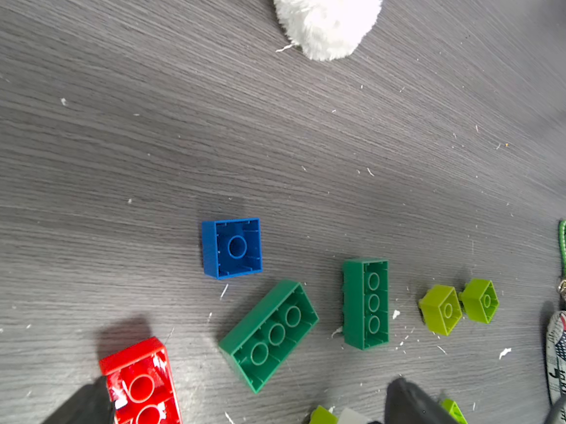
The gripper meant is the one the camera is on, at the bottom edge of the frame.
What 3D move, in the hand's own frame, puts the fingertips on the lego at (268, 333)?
16 millimeters to the right, then 66 millimeters down, then 92 millimeters forward

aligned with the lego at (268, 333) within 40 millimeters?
no

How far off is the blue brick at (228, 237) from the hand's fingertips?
107 millimeters

